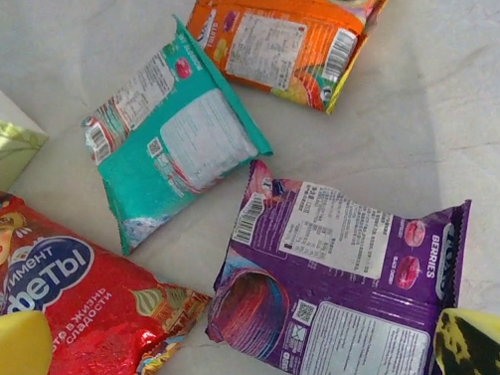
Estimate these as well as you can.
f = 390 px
If this shot were displayed mirrored, like a selfie preview, is the large red snack packet @ [117, 321] on the right or left of the orange packet @ [283, 13]?
Right.
If this photo were rotated a full 360 degrees, would the orange packet @ [283, 13] end up to the left or right of the large red snack packet @ [117, 321]?
Right.
Relative to the purple crinkly packet @ [334, 286], is steering to the right a move toward or away from it?
Toward.
